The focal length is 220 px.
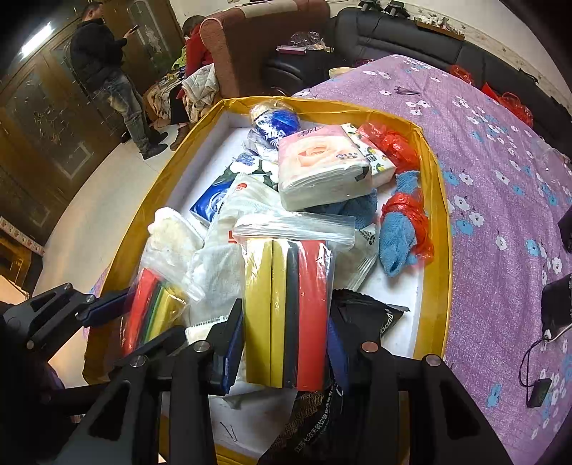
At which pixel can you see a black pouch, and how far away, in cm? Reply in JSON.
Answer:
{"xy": [361, 315], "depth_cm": 11.8}

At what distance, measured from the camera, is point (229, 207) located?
5.60 inches

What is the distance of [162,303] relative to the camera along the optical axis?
11.8cm

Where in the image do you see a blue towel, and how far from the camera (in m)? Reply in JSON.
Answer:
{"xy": [399, 239], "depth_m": 0.132}

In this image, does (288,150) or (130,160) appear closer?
(288,150)

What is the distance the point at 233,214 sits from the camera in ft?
0.452

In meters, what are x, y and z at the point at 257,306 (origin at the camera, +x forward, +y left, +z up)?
(0.105, 0.013, -0.030)

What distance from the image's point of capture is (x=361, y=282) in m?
0.140

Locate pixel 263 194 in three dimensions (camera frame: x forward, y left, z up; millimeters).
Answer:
(146, 13, 35)

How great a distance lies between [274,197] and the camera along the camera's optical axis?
14.4cm

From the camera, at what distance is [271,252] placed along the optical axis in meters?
0.110

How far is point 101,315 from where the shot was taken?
0.106 meters

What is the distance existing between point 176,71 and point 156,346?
2589 mm

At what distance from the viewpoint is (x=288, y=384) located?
0.097 metres

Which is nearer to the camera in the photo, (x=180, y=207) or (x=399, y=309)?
(x=399, y=309)

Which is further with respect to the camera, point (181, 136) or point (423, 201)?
point (181, 136)

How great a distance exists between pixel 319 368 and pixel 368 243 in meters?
0.084

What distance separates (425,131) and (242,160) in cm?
24.2

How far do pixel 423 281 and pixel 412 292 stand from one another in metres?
0.012
